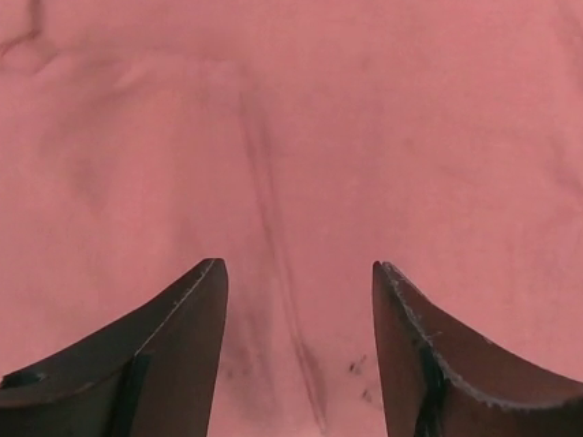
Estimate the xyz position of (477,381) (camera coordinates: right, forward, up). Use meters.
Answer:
(0.024, 0.070, -0.021)

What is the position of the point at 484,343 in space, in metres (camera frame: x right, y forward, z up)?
(0.032, 0.089, -0.021)

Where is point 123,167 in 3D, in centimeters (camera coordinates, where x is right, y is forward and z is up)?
(-6.6, 21.4, 2.1)

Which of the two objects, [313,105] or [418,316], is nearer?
[418,316]

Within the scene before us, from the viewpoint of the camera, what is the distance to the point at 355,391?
24.9 centimetres

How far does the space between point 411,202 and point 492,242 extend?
1.73 inches

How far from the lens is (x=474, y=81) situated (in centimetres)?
22.4

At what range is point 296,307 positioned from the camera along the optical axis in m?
0.24

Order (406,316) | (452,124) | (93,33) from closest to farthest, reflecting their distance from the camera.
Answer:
(406,316) < (93,33) < (452,124)

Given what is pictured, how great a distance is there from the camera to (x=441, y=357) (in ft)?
0.27

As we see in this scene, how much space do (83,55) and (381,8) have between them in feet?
0.40

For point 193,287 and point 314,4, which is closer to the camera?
point 193,287

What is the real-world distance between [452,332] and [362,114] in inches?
5.67

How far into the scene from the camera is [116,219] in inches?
8.56

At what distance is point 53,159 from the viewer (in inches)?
8.35

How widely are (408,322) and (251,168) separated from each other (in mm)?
137

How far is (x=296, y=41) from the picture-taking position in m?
0.21

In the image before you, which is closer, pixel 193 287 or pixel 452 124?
pixel 193 287

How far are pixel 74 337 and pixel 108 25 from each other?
0.13 metres

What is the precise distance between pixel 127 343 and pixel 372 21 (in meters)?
0.17

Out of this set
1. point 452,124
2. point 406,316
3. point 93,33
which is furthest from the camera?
point 452,124

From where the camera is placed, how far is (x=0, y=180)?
8.43 inches

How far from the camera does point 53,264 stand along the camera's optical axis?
0.22m
